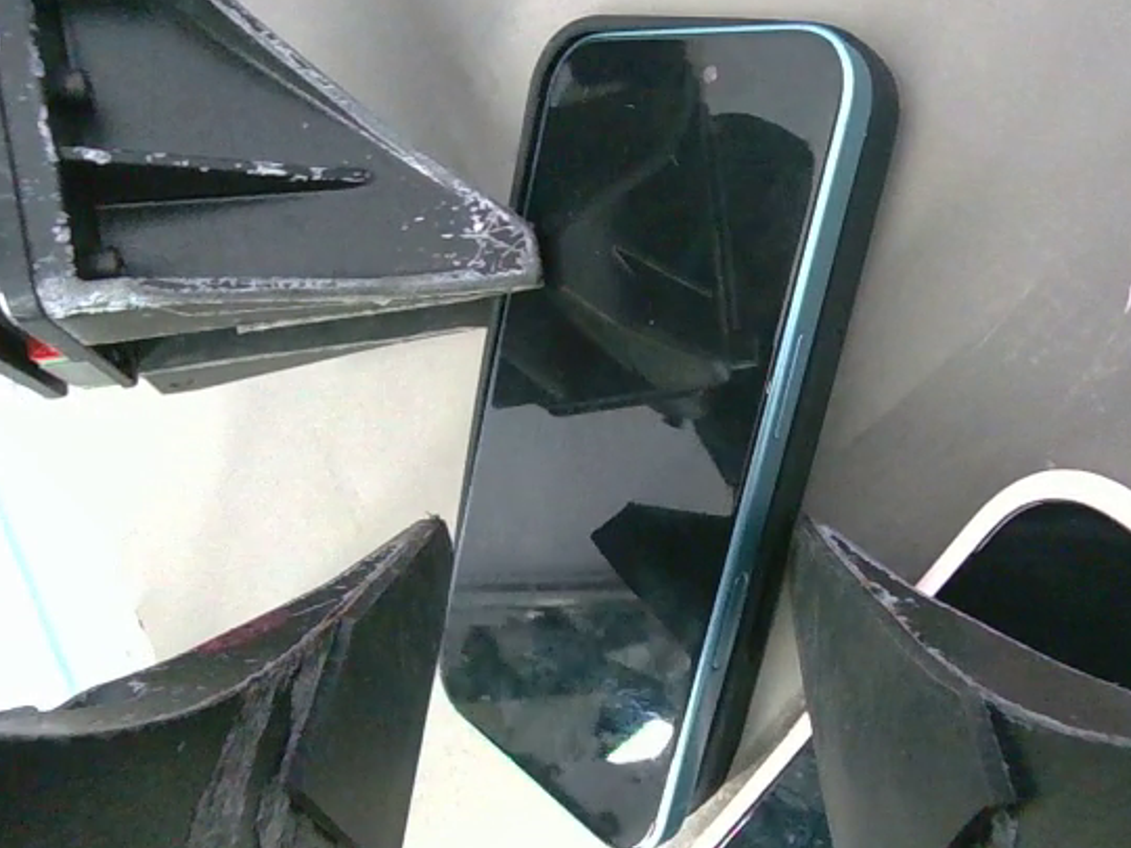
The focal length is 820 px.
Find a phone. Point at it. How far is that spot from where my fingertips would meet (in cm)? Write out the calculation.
Where the fingertips would meet: at (620, 537), depth ≈ 14.9 cm
Phone: at (704, 158), depth ≈ 14.1 cm
Forward = object depth − fingertip depth = 14.1 − 14.9 = -0.8 cm
Right of the fingertips ≈ 1.5 cm
Down from the fingertips ≈ -6.6 cm
Distance = √(forward² + right² + down²) = √((-0.8)² + 1.5² + (-6.6)²) = 6.8 cm
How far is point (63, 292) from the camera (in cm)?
11.8
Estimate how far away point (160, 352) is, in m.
0.161
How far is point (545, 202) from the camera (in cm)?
16.5
